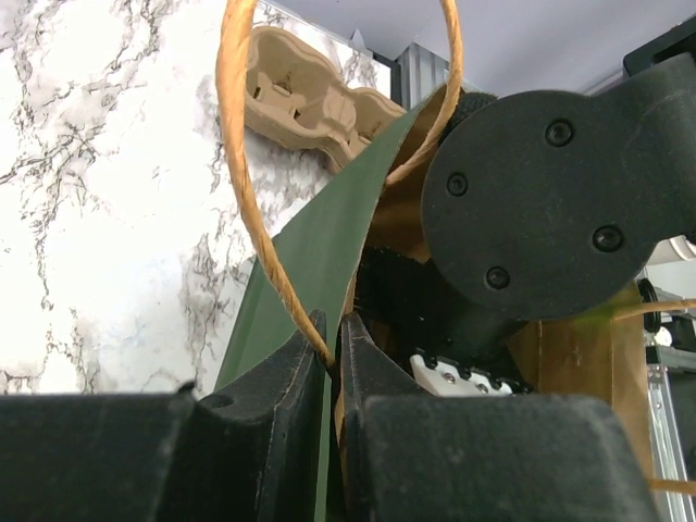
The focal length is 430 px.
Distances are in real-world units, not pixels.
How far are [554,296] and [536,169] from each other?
32mm

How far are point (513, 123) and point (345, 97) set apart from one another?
36.4 cm

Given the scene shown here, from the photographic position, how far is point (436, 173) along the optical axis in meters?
0.116

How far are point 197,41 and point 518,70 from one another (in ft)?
1.528

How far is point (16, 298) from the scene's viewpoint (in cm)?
29.7

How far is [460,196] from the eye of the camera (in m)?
0.113

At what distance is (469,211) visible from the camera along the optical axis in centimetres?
11.3

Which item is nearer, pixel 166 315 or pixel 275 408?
pixel 275 408

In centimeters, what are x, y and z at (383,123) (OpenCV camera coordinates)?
(3.6, -15.9, 47.4)

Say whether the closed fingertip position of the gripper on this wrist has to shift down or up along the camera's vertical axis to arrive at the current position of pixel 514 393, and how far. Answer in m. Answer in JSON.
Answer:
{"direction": "down", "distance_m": 0.042}

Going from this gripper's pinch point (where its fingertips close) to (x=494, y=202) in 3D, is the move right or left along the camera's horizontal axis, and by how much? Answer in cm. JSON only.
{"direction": "right", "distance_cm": 4.3}

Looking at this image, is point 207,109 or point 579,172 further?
point 207,109

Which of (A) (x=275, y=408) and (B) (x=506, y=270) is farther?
(B) (x=506, y=270)

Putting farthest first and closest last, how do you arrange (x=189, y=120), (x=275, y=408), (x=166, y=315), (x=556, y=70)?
1. (x=556, y=70)
2. (x=189, y=120)
3. (x=166, y=315)
4. (x=275, y=408)

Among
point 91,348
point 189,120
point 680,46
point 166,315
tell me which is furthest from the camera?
point 189,120

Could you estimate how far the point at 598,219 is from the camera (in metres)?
0.097

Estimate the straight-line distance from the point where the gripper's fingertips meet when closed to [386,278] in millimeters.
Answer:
72

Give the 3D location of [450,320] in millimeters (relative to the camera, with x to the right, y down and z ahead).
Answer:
(45, 24, 193)

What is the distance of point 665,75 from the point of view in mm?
86

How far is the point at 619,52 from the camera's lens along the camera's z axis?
1.981ft

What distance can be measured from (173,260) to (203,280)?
0.099 ft

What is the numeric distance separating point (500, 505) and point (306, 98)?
0.462 meters

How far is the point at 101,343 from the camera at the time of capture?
318 mm

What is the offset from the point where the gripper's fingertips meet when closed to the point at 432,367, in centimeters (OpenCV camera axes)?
(4.1, 2.4, 3.3)

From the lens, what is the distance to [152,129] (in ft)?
1.249

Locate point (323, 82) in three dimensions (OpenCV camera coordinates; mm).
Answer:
(-28, -187, 430)

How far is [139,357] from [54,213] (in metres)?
0.127
